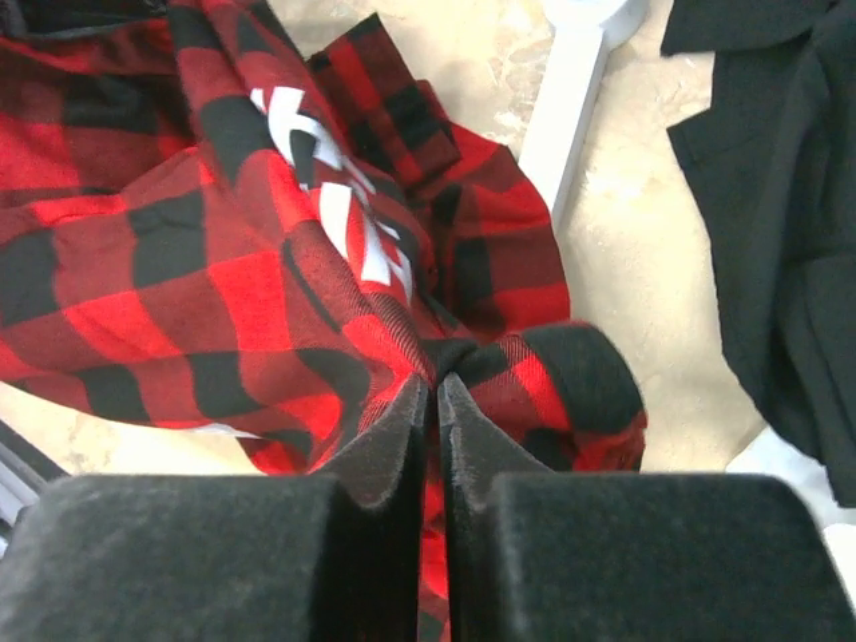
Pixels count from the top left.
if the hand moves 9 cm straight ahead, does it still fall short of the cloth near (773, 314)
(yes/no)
No
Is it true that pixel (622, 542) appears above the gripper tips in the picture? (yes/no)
No
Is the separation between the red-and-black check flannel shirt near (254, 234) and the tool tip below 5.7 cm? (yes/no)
No
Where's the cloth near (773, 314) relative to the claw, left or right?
Right
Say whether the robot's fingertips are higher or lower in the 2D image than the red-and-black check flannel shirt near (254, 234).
Lower
